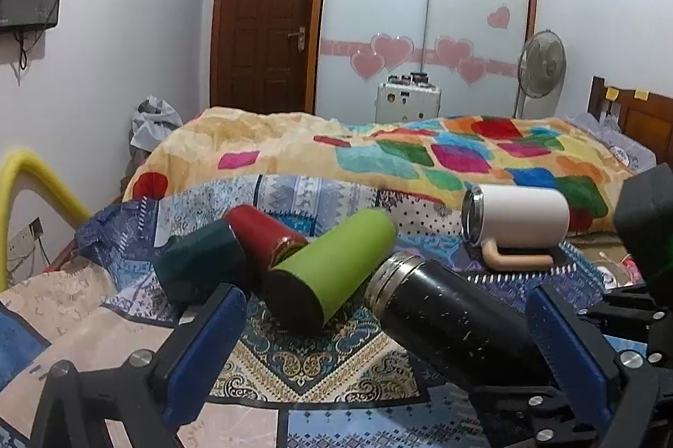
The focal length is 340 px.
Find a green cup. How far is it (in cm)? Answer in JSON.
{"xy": [317, 279], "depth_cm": 26.1}
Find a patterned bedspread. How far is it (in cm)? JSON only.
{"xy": [430, 157], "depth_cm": 86.9}
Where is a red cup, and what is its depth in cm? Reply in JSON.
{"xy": [268, 242], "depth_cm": 31.3}
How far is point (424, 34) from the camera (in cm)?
208.1
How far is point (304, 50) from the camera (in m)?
2.536
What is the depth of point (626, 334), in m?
0.150
